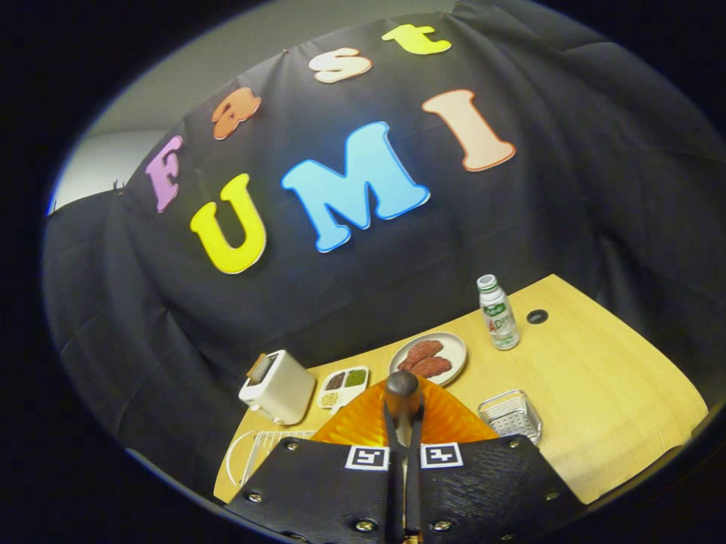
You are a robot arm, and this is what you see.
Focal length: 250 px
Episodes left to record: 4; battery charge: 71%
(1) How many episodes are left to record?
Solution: There are 4 episodes left to record.
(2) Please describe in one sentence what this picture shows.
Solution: The picture shows a gripper in front of a light wooden table holding a toaster, a plate of reddish-brown food, a bottle and other items, with colourful letters on a dark cloth behind it.
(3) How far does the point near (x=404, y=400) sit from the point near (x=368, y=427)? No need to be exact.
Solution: 2 cm
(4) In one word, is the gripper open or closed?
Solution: Closed
